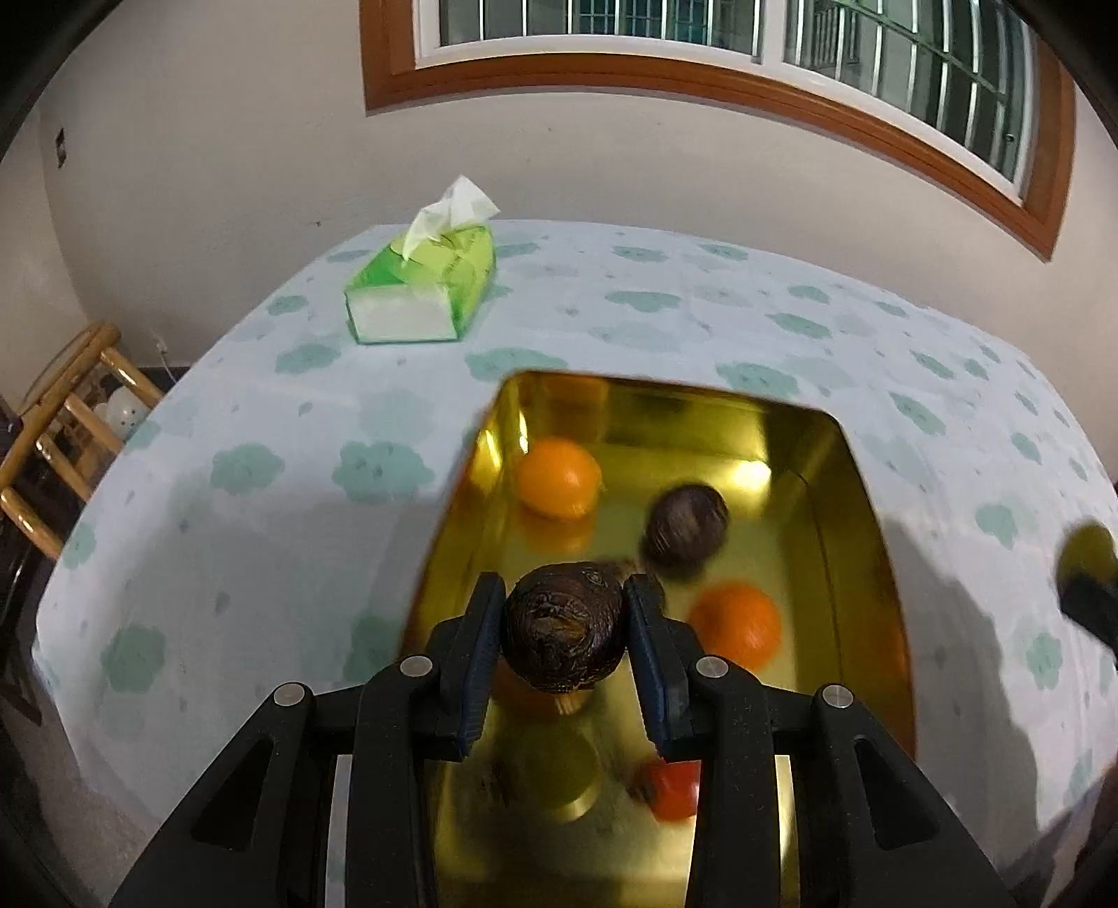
### For my depth test, please say which of the orange at 557,474 and the dark wrinkled fruit at 564,612 is the farther object.
orange

### How wide does the hand have to open to take the orange at 557,474? Measure in cm. Digits only.
3.9

### distance the tin tray at 541,818 and the dark wrinkled fruit at 564,612
Measure in cm. Digits only.
9.4

### Not the pixel distance, the real one: how far is the green tissue pack at 420,288 from the orange at 557,474? Measure in cm. Digits only.
19.3

